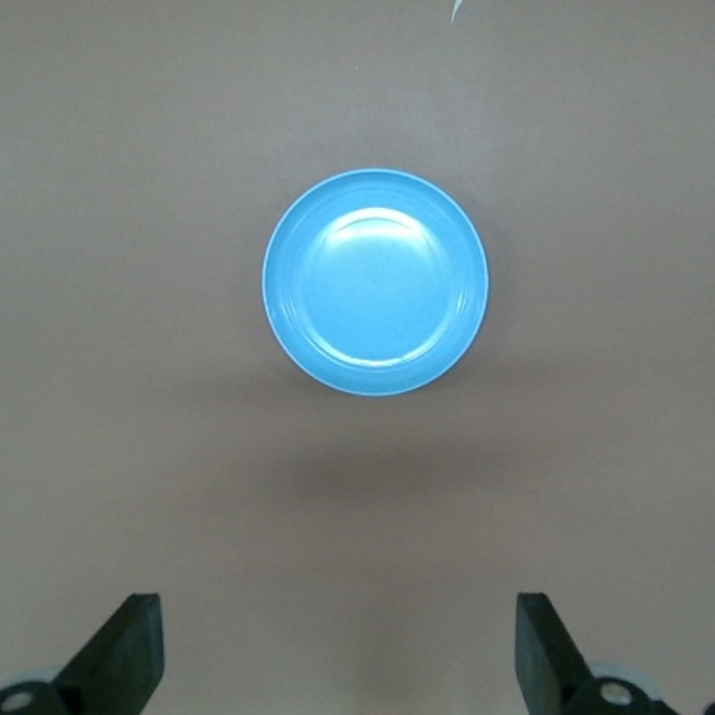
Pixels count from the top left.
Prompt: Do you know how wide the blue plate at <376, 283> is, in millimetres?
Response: 197 millimetres.

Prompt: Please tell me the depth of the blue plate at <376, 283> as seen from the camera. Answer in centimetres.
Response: 53.8 centimetres.

